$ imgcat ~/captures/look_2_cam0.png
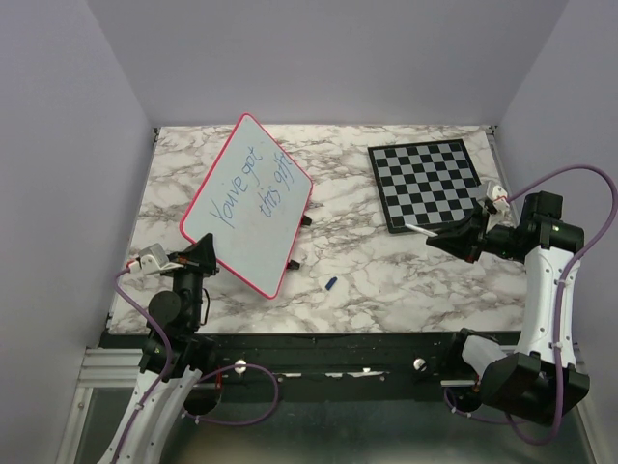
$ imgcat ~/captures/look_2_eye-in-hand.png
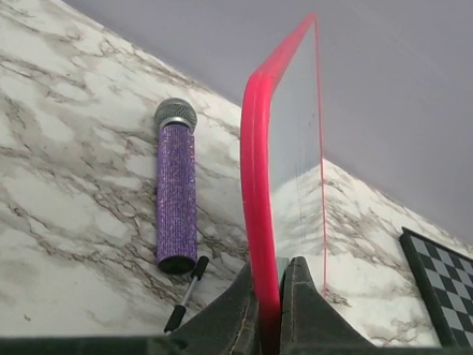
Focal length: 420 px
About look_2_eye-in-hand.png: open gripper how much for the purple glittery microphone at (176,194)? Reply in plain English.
A gripper closing on the purple glittery microphone at (176,194) needs an opening of about 1.5 inches.
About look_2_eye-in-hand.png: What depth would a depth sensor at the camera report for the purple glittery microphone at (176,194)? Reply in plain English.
Along the camera's viewing axis, the purple glittery microphone at (176,194) is 16.6 inches out.
